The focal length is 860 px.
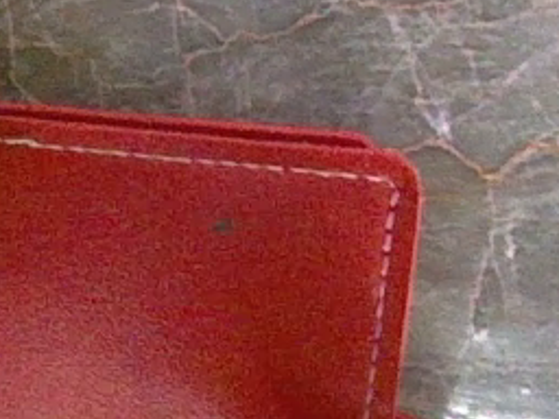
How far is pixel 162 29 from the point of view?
0.119 m

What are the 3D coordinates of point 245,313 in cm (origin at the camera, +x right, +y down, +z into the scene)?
(-0.5, 1.4, 11.4)

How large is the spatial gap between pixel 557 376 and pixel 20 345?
77 mm

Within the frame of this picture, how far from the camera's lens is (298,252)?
0.111m

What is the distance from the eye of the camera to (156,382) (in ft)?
0.389

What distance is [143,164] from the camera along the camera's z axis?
11.0cm

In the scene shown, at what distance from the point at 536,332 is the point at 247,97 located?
0.053 meters

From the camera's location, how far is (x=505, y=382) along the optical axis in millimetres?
127

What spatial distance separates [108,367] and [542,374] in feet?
0.203

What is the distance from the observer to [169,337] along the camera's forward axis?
11.6cm

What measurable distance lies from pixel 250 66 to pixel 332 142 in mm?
16

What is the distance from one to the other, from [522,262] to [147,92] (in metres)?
0.058

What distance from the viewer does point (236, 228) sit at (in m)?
0.111

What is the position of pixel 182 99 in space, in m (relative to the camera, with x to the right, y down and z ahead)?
(-0.014, -0.016, 0.122)

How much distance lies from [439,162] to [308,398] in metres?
0.037

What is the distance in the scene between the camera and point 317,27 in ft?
0.382

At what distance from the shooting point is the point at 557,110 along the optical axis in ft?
0.377

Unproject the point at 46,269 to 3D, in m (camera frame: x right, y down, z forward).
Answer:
(-0.032, 0.008, 0.115)
